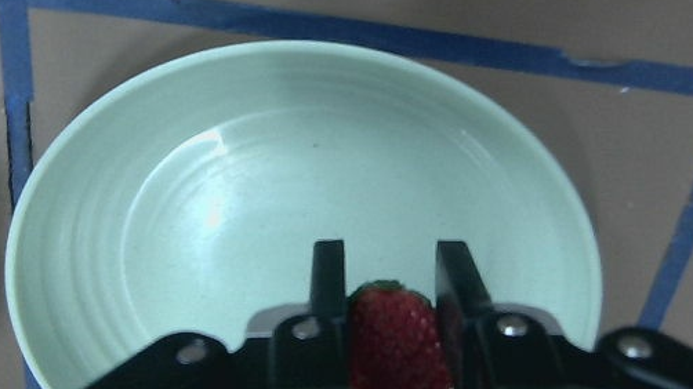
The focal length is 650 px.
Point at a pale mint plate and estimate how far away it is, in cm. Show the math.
Location: (174, 211)
Edges: (10, 238), (566, 178)
Span in pixels = √((566 − 10)² + (238 − 178)²) = 559 px
True span ≈ 17.5 cm
Distance = focal length × true span / span in pixels = 650 × 17.5 / 559 = 20.3 cm
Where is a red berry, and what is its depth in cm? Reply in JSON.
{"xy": [401, 381], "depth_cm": 13.7}
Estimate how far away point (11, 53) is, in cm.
20.7
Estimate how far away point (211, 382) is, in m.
0.10
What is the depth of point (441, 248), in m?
0.15
